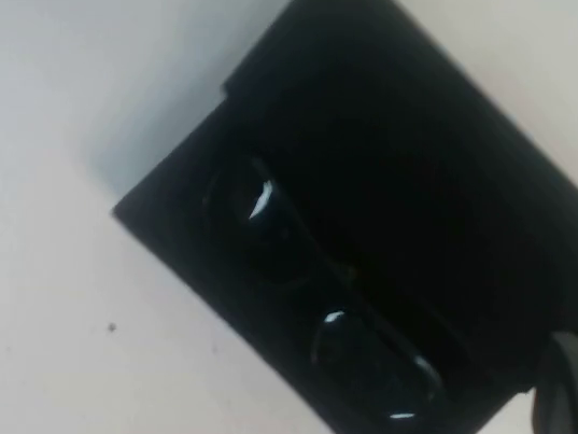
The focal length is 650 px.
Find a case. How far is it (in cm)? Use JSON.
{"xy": [453, 177], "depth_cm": 24.6}
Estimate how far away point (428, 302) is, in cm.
25.4
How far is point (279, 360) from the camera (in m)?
0.260
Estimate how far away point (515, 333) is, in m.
0.248
